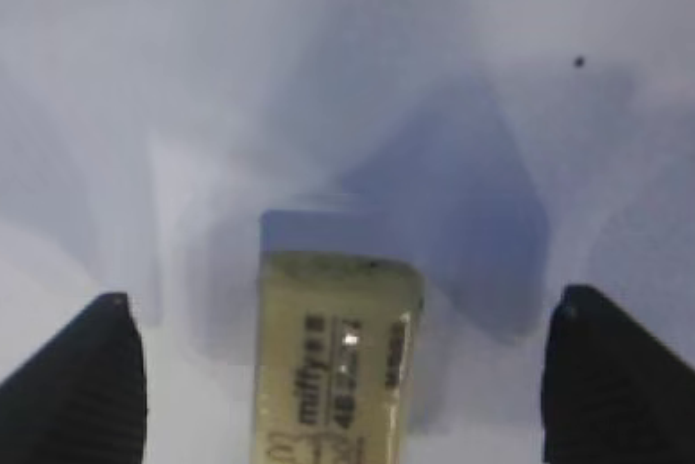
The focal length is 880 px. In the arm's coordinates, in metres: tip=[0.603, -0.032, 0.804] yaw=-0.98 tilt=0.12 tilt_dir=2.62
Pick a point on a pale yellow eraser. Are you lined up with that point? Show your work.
Pale yellow eraser: at (334, 366)
Where the gripper would land: (336, 313)
Gap right in the picture ~ 0.000 m
Gap up in the picture ~ -0.005 m
Picture right, in the arm's axes = (cos(yaw), sin(yaw)) = (cos(-0.98), sin(-0.98)) = (0.557, -0.830)
Picture up, in the arm's axes = (-sin(yaw), cos(yaw)) = (0.830, 0.557)
Move = gap right * picture right + gap up * picture up = 0.000 * (0.557, -0.830) + (-0.005) * (0.830, 0.557) = (-0.004, -0.003) m
Target = tip + move = (0.603, -0.032) + (-0.004, -0.003) = (0.599, -0.035) m
Length of the move = sqrt((-0.004)**2 + (-0.003)**2) = 0.005 m
Lined up (within 0.02 m)? 0.005 < 0.02, so yes
